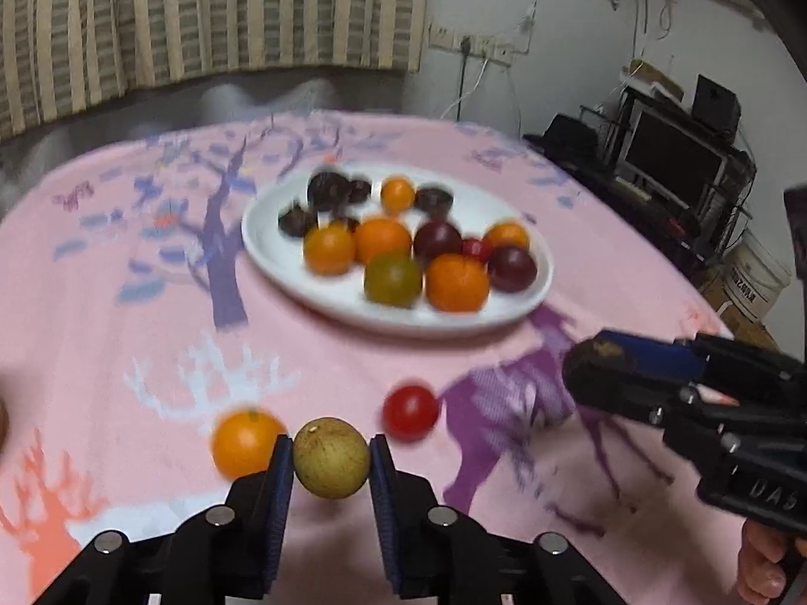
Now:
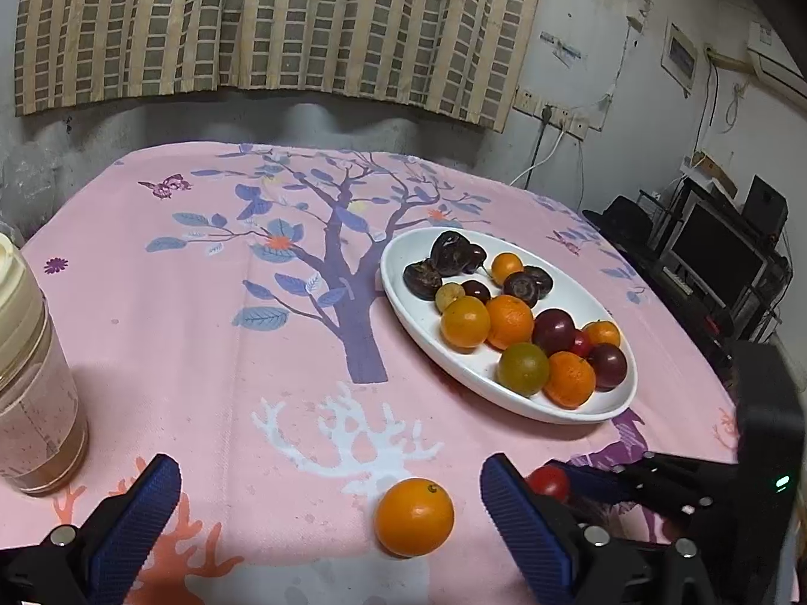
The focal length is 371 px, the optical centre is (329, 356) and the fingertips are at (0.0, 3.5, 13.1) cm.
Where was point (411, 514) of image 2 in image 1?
[239, 442]
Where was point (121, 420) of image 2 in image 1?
[27, 402]
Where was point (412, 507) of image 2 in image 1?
[239, 435]
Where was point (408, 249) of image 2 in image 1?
[282, 196]
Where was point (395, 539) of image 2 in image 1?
[224, 466]
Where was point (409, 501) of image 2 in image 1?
[236, 430]
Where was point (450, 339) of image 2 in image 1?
[314, 271]
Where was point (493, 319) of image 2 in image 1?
[358, 242]
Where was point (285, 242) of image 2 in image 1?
[171, 219]
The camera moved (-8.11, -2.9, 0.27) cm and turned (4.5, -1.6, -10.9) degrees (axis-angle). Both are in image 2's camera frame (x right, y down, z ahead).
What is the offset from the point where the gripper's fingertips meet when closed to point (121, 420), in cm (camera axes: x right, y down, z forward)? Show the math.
Same point in image 1: (27, 402)
Lens distortion: too large to triangulate
Estimated depth ≈ 18.6 cm
Right of the camera ≈ -11.9 cm
Down from the camera ≈ 3.7 cm
From the fingertips = (right, down, depth) - fingertips = (-11.9, 3.7, 18.6) - (0.0, 3.5, 13.1) = (-11.9, 0.2, 5.5) cm
Between the fingers? no
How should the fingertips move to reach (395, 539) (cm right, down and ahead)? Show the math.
Same point in image 1: (224, 466)
Lens distortion: too large to triangulate
Estimated depth ≈ 14.7 cm
Right of the camera ≈ 2.9 cm
Down from the camera ≈ 8.0 cm
From the fingertips = (right, down, depth) - fingertips = (2.9, 8.0, 14.7) - (0.0, 3.5, 13.1) = (2.9, 4.5, 1.6) cm
Between the fingers? no
